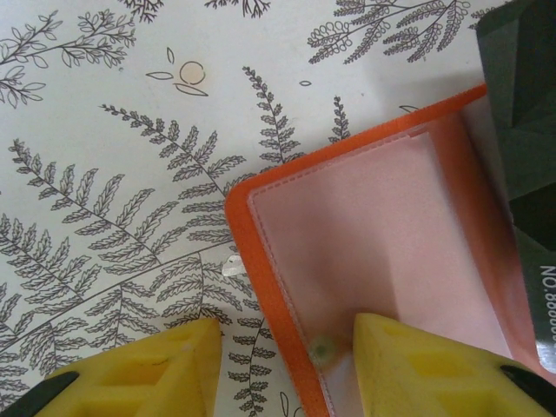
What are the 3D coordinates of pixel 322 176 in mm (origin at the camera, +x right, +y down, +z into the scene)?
(12, -9, 95)

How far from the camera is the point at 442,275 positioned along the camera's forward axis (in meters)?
0.096

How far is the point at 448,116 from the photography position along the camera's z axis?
9.6cm

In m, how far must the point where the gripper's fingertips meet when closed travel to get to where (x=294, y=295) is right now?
0.010

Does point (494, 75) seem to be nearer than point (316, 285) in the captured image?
Yes

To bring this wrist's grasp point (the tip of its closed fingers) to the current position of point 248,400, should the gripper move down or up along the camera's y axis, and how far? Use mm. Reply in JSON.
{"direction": "down", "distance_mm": 20}

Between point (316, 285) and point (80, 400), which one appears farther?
point (316, 285)

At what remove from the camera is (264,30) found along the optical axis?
10.1 cm

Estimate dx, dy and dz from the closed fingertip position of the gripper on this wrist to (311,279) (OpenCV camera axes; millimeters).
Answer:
(7, -15, 2)

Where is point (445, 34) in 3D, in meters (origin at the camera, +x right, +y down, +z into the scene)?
(0.049, -0.052, 0.100)

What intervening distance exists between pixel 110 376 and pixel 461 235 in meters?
0.094

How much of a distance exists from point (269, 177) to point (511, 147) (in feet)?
0.185

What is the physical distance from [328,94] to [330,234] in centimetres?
4.1

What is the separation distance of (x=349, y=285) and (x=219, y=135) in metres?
0.057

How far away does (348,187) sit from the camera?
9.5 cm

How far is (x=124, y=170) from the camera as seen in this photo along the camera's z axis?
0.324 ft

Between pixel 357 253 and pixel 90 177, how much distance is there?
8.1cm

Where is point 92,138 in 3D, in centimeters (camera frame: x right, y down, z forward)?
(-5.6, -2.1, 9.9)

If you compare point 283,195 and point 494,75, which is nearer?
point 494,75

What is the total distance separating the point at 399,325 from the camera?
0.081 metres

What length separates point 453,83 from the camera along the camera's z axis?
0.327 feet

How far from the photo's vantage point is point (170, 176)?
0.324 ft

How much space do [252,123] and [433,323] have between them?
3.06 inches

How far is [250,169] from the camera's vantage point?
99 mm

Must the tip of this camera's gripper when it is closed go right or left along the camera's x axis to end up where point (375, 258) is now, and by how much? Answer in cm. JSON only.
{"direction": "right", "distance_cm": 2.5}
